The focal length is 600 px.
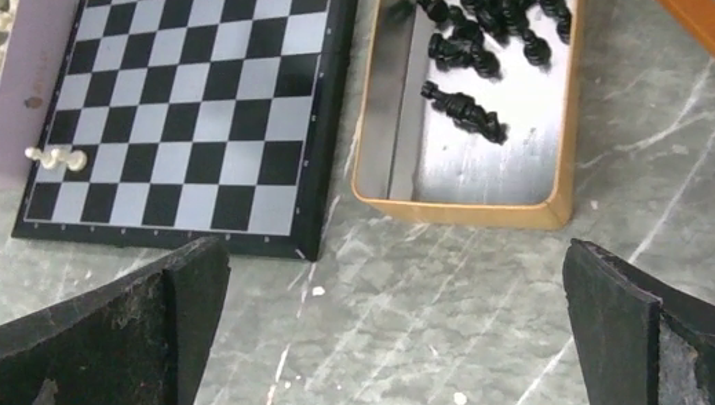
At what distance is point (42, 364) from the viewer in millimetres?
82

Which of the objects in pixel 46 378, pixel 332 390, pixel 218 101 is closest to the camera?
pixel 46 378

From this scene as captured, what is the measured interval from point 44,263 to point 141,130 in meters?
0.141

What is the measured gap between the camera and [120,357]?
101 millimetres

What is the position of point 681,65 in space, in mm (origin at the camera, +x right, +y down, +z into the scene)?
(184, -78, 319)

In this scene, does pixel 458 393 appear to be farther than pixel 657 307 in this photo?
Yes

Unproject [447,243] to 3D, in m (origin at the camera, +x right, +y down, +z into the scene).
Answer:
(0.055, 0.024, 0.358)

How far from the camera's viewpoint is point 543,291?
0.325 m

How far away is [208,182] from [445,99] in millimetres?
178

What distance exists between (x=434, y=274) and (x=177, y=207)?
0.644 ft

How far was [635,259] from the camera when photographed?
1.006 ft

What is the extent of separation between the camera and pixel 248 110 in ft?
1.418

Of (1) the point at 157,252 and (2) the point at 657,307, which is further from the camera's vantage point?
(1) the point at 157,252

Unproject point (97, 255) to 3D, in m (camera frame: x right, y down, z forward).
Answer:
(-0.201, 0.041, 0.487)

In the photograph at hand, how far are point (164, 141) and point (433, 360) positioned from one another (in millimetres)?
260

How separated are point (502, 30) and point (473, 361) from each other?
204mm

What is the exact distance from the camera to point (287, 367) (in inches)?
15.21

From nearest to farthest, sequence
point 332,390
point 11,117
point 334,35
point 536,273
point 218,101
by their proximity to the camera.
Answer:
point 536,273, point 332,390, point 334,35, point 218,101, point 11,117

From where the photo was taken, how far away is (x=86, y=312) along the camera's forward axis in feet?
0.327

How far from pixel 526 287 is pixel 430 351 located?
0.067 m

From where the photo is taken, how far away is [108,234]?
463 millimetres

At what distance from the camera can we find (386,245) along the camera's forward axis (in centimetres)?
37.6

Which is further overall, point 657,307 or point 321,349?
point 321,349
